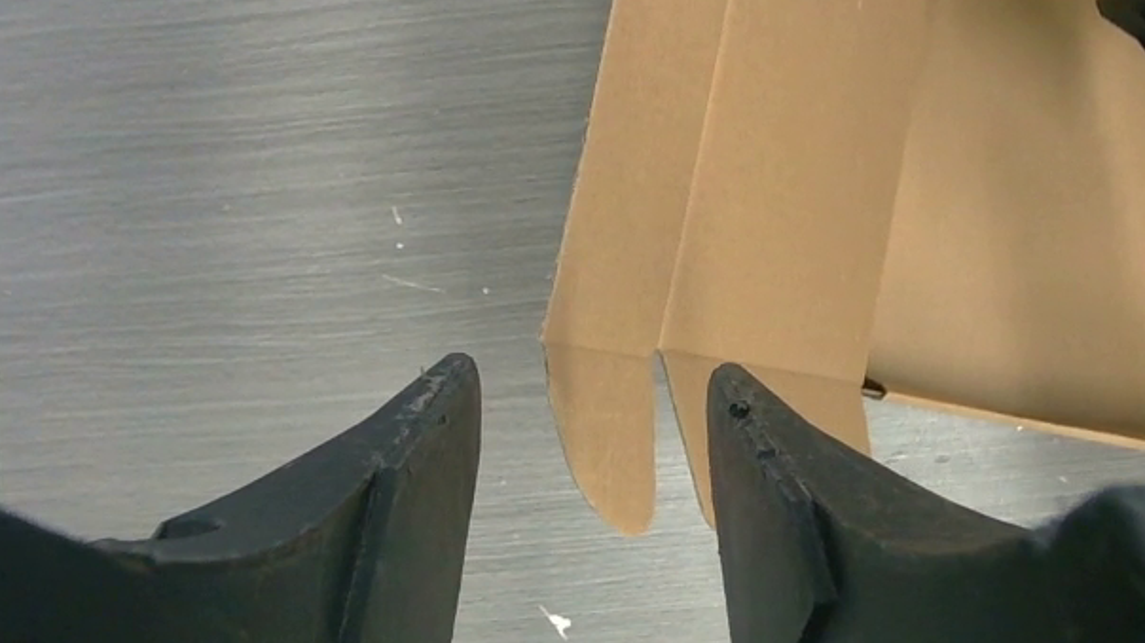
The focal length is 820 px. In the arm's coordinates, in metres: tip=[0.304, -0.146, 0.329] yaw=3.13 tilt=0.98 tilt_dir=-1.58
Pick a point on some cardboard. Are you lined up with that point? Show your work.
Cardboard: pixel (1056, 257)
Where the gripper would land if lowered straight down: (602, 366)
Error right in the picture: about 0.254 m
Error up in the picture: about 0.060 m
Picture right, in the arm's axes = (cos(yaw), sin(yaw)) = (cos(3.13), sin(3.13)) = (-1.000, 0.012)
Picture up, in the arm's axes = (-sin(yaw), cos(yaw)) = (-0.012, -1.000)
Move = error right * picture right + error up * picture up = 0.254 * (-1.000, 0.012) + 0.060 * (-0.012, -1.000) = (-0.255, -0.057) m
Target = tip + move = (0.304, -0.146) + (-0.255, -0.057) = (0.049, -0.203) m
Length of the move = sqrt((-0.255)^2 + (-0.057)^2) = 0.261 m
Lined up (within 0.02 m)? 0.261 >= 0.02, so no
